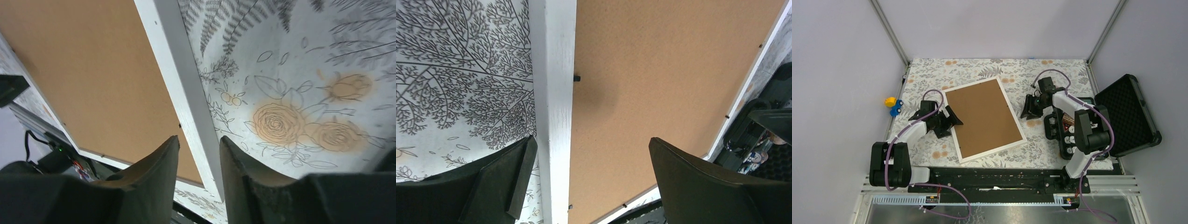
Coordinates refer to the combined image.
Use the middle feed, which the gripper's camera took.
Question: hmm, the white rail @ <555, 94>... left of my hand or right?
Answer: left

Question: hmm, the board @ <657, 70>... left of my hand or right?
Answer: right

